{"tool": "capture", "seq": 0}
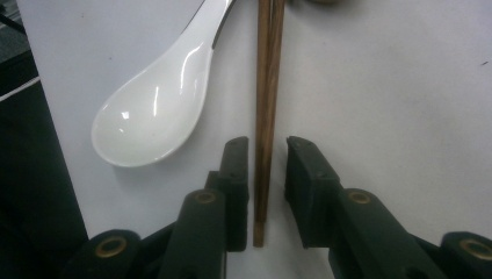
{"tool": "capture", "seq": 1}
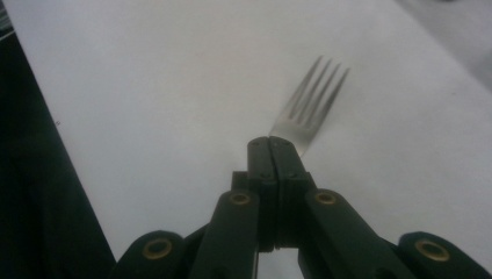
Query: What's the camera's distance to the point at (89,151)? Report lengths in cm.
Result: Around 16.3 cm.
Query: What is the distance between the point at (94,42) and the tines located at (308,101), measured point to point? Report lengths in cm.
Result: Estimated: 15.9 cm.
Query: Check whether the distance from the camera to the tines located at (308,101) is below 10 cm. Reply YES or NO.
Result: NO
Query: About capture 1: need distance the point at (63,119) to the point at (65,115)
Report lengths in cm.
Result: Close to 0.3 cm.
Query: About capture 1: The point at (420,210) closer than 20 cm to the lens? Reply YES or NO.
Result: YES
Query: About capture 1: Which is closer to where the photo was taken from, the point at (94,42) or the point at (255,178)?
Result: The closer one is the point at (255,178).
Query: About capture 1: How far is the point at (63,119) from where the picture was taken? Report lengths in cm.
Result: That's 17.0 cm.
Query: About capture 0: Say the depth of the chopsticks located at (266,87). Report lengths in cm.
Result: Depth: 12.0 cm.
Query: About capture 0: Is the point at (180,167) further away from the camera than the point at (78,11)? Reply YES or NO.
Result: NO
